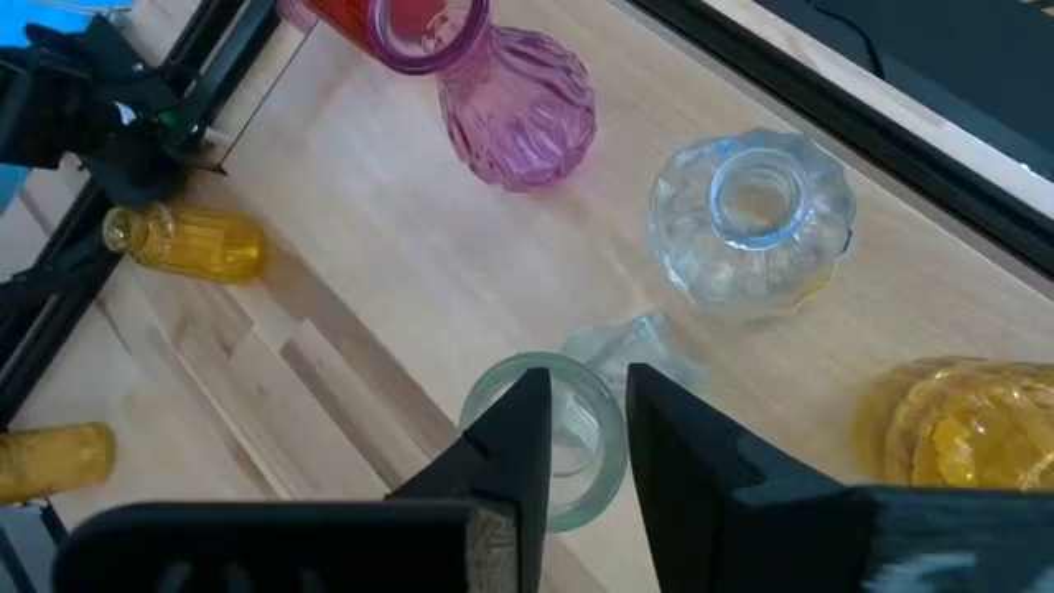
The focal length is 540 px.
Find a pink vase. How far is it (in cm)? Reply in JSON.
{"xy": [517, 104], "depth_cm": 18.8}
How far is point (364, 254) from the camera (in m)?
0.279
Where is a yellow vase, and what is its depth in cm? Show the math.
Pixel: (185, 239)
Opposite edges: (179, 272), (188, 206)
Apparent size = √((188 − 179)² + (272 − 206)²) = 67 px
True size ≈ 5.5 cm
Distance from the camera = focal length × true size / apparent size = 540 × 5.5 / 67 = 44.3 cm
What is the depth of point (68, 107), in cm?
43.6
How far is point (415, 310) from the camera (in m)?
0.267
